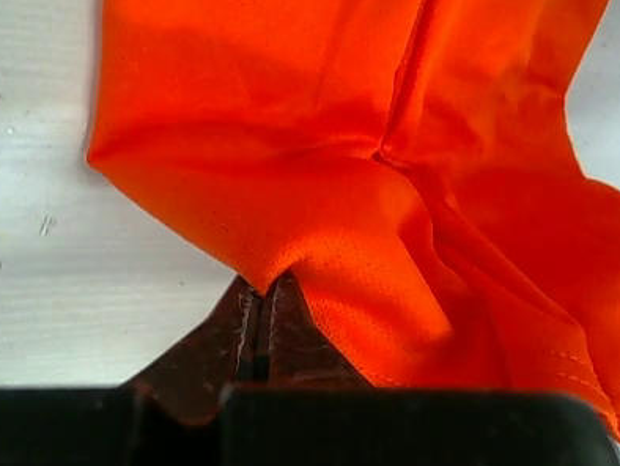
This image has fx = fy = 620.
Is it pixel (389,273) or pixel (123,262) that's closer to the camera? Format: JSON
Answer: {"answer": "pixel (389,273)"}
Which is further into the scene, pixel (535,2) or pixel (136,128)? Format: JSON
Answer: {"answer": "pixel (535,2)"}
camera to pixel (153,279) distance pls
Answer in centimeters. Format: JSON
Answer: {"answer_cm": 23.2}
